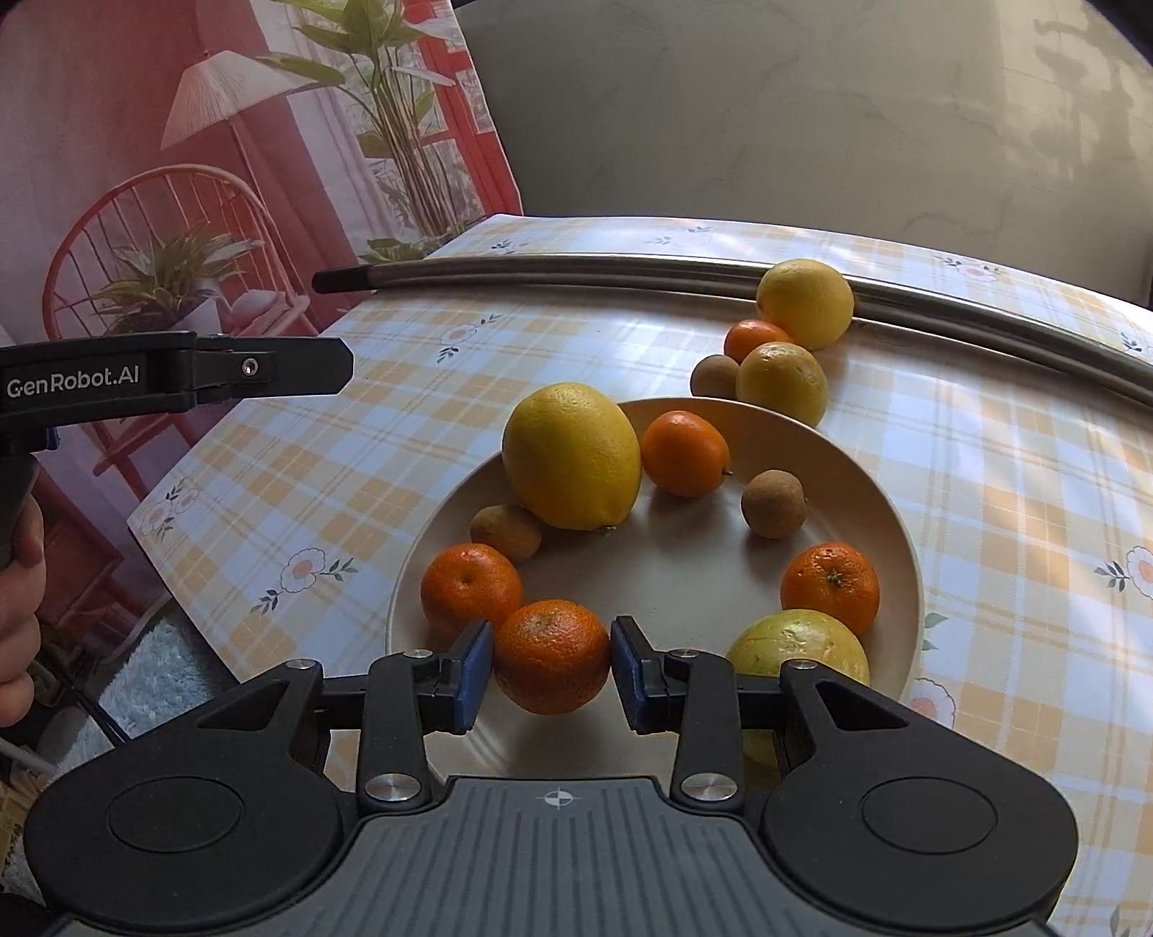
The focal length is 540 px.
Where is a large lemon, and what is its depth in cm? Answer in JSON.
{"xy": [570, 450], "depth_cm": 20.5}
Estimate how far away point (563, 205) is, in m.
1.597
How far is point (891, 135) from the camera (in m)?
0.888
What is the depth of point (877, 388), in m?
0.257
